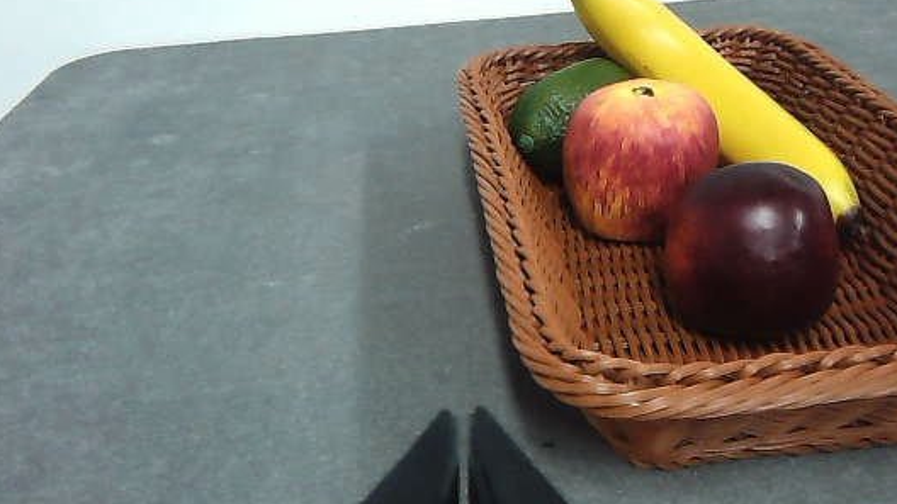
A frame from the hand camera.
Input: how far apart the plum at pixel column 753, row 248 and the green fruit at pixel column 563, row 111
Answer in m.
Output: 0.148
Input: Quick check: width of the plum (m)?
Output: 0.062
Input: distance from camera to the wicker basket (m)?
Output: 0.216
